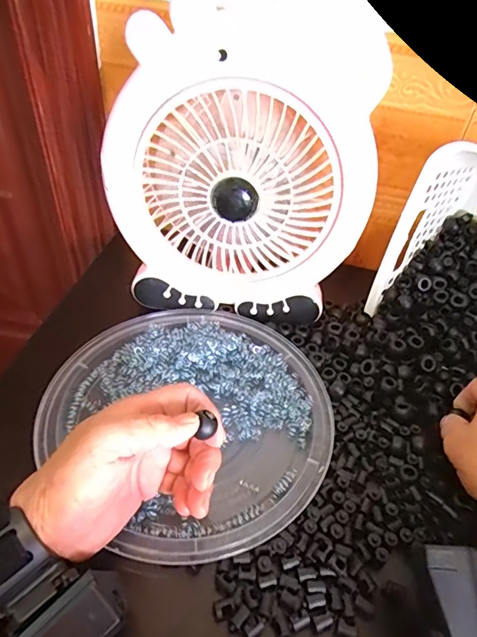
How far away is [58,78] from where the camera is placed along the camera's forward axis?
1.641 feet

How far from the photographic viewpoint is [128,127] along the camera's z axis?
38.3cm

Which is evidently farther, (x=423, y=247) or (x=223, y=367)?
(x=423, y=247)

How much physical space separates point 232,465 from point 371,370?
15.4cm

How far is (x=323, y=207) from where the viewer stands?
40.9 cm

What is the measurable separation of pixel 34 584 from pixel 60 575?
0.013m

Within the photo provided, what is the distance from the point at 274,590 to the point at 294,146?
334mm

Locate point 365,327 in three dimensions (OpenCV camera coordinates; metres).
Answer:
(0.131, 0.009, 0.459)

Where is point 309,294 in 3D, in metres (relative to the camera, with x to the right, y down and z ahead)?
(0.073, -0.025, 0.461)

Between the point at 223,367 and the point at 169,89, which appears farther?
the point at 223,367

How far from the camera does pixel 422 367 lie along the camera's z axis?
0.418 metres

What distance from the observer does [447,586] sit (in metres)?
0.246

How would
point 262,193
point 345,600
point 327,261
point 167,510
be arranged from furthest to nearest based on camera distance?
point 327,261 > point 262,193 > point 167,510 > point 345,600

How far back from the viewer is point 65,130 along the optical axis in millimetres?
546

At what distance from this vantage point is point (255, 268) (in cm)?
45.9

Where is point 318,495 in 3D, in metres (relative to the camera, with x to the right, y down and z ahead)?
(0.060, 0.134, 0.336)

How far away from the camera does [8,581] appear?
0.226m

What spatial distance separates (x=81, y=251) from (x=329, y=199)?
0.404m

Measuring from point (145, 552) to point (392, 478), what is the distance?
194 mm

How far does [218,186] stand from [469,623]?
350mm

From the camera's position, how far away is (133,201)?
1.408 ft

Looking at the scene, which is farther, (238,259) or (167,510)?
(238,259)

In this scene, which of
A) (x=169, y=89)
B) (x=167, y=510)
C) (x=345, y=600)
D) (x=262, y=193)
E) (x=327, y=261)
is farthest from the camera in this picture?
(x=327, y=261)
